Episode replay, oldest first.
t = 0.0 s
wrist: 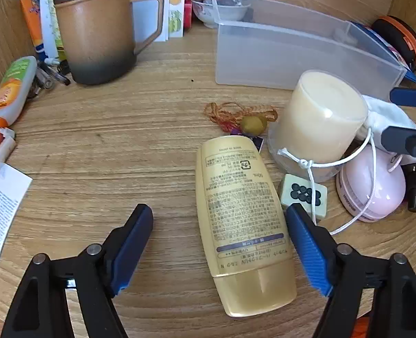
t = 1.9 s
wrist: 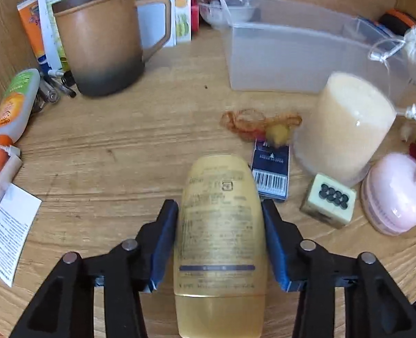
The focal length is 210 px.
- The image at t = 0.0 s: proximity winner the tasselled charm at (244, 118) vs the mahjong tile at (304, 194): mahjong tile
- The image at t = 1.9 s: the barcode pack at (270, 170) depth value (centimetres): 13.8
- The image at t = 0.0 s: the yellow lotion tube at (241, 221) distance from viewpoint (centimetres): 10.1
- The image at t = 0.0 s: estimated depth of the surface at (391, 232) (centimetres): 12.6
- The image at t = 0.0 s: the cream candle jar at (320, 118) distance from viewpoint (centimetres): 11.7
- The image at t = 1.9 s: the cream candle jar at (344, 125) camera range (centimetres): 10.5
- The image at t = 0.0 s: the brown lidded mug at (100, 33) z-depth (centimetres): 15.2
